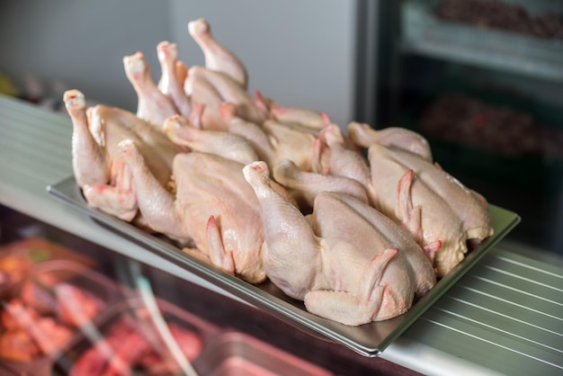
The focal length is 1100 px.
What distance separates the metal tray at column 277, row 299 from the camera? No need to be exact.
Approximately 1.5 m
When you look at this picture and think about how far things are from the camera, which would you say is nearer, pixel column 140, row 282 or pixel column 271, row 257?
Pixel column 271, row 257
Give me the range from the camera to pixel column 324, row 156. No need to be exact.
Approximately 1.7 m
